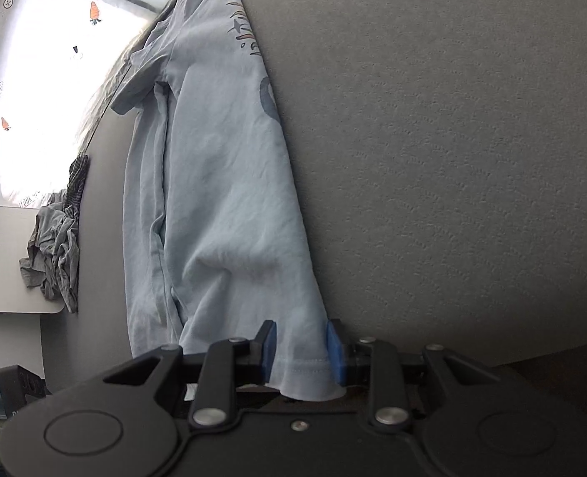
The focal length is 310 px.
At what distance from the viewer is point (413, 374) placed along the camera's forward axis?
0.271 ft

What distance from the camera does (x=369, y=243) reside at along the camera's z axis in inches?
6.16

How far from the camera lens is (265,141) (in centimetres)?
21.0

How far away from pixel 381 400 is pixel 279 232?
13.0 centimetres

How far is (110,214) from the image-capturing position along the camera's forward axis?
1.557 feet

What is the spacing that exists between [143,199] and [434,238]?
1.034 feet

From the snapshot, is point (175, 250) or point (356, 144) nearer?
point (356, 144)

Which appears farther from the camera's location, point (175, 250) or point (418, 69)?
point (175, 250)

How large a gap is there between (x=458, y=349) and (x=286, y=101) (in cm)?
19.5

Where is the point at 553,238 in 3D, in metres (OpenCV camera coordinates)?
(0.109, -0.001, 0.096)

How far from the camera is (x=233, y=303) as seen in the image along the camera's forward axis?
18.9 cm

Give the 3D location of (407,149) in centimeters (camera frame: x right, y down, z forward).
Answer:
(5.8, -4.6, 14.8)

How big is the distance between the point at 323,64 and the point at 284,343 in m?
0.18

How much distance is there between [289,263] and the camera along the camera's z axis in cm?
17.4

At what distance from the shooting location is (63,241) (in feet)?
2.25

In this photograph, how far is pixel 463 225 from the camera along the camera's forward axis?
126mm

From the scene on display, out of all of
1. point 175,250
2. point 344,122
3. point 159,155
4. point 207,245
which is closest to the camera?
point 344,122

